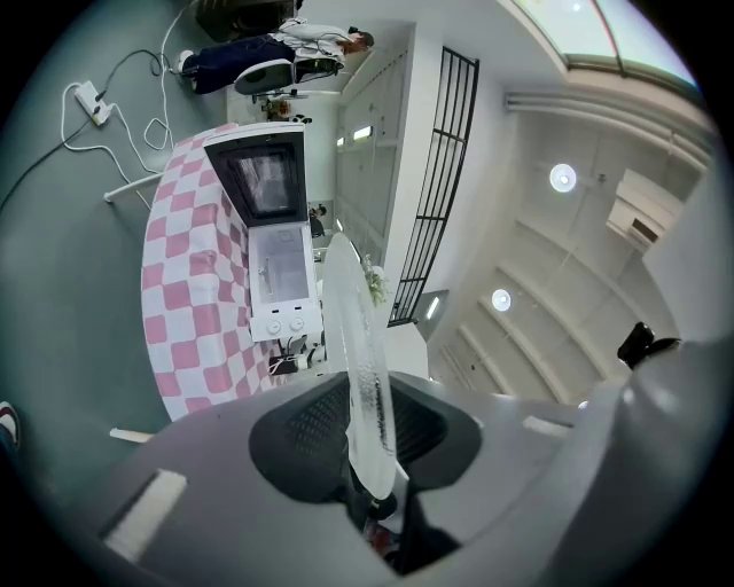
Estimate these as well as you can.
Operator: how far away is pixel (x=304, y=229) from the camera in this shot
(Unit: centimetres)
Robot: 63.0
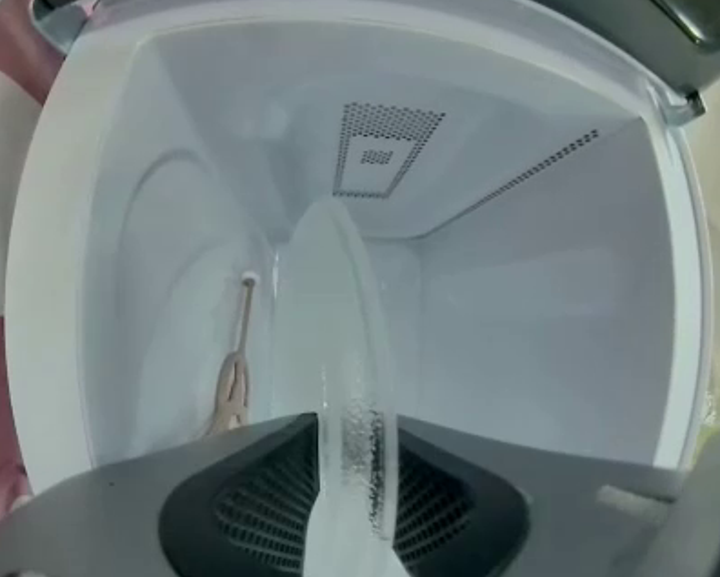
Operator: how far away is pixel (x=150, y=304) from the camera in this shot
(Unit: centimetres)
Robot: 7.9
